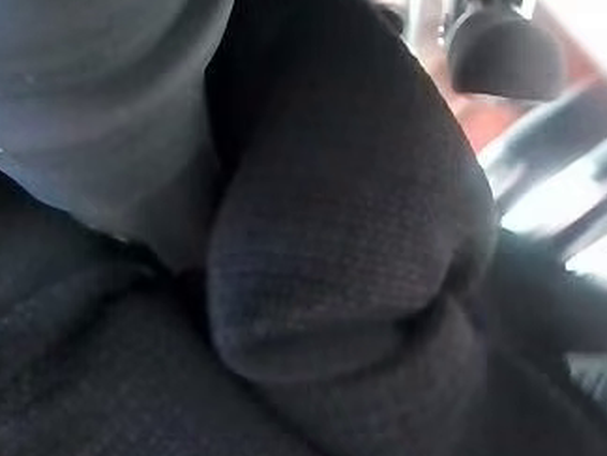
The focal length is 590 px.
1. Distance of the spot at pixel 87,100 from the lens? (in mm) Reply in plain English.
The distance from the camera to the spot at pixel 87,100 is 59 mm.
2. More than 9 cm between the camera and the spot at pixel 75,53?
no
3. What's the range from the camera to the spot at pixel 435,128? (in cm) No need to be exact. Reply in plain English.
The spot at pixel 435,128 is at a depth of 7 cm.
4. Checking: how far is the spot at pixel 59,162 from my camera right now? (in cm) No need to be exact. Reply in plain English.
From where the picture was taken, the spot at pixel 59,162 is about 6 cm away.
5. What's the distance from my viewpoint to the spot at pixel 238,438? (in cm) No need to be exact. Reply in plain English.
The spot at pixel 238,438 appears at a camera distance of 7 cm.
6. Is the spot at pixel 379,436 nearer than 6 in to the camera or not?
yes
